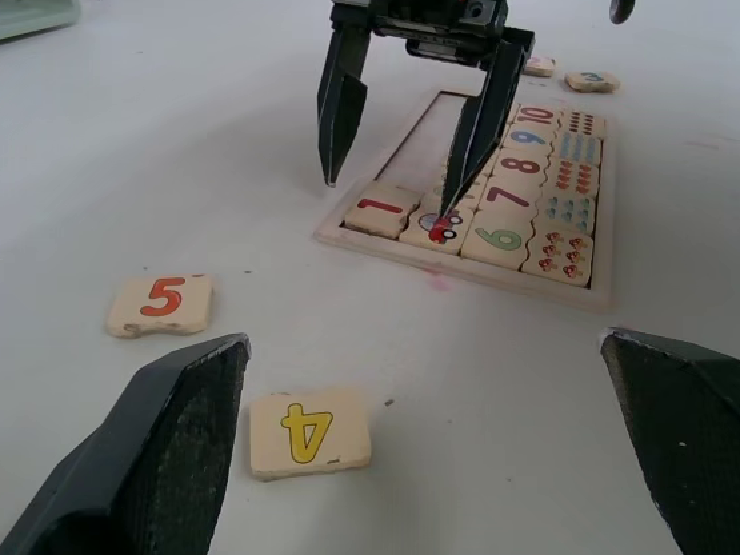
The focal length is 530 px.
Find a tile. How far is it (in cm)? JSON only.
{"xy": [302, 434], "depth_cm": 15.5}
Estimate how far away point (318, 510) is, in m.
0.144
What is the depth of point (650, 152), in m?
0.319
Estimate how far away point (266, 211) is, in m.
0.248
